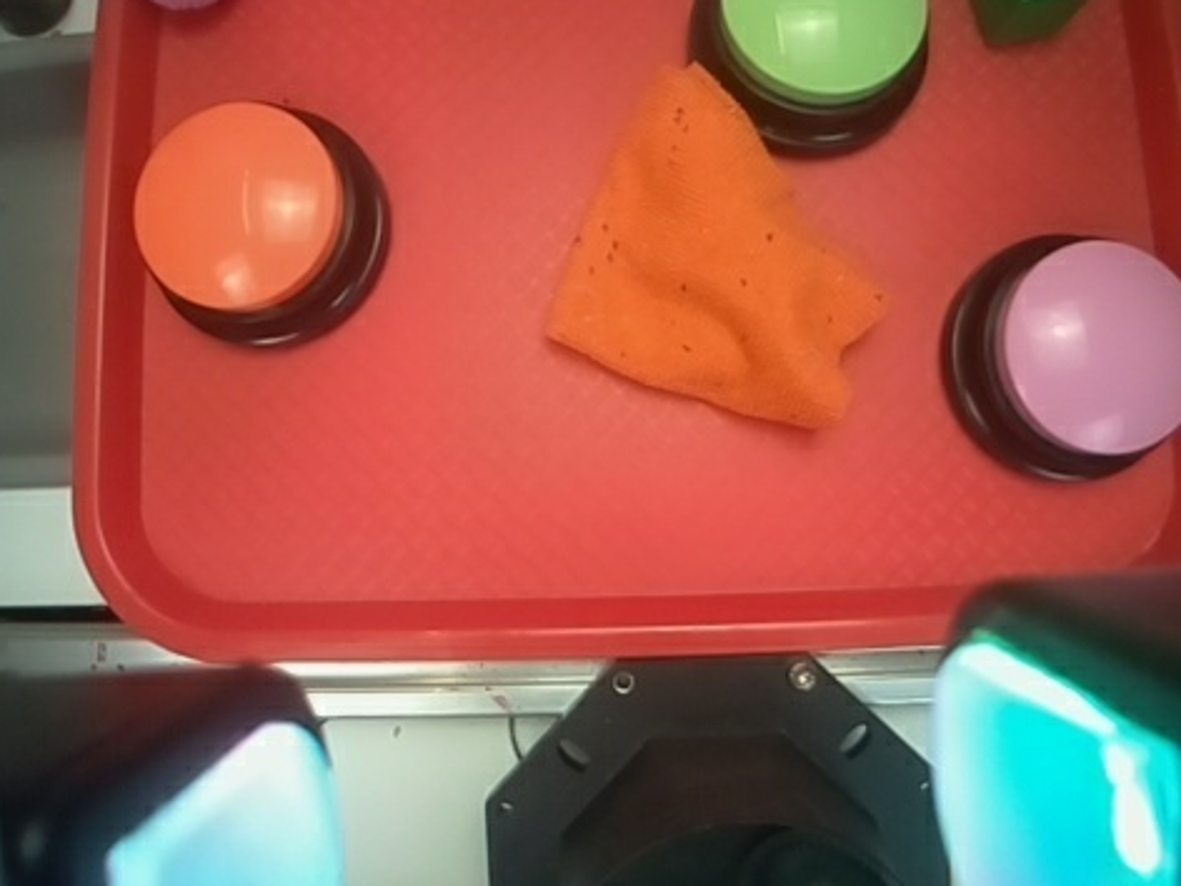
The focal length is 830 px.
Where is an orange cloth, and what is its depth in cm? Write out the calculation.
Position in the image: (711, 266)
Endpoints: (595, 191), (880, 320)
Size in pixels = √((880 − 595)² + (320 − 191)²) = 313 px
Actual size ≈ 10.9 cm
Depth = focal length × actual size / size in pixels = 830 × 10.9 / 313 = 28.9 cm
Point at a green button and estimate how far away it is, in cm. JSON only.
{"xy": [824, 11], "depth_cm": 26.9}
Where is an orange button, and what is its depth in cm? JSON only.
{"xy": [243, 208], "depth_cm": 25.4}
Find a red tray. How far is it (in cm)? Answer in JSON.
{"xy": [639, 559], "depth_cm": 28.5}
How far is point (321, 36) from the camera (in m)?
0.296
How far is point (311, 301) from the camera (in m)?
0.269
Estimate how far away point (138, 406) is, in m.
0.283
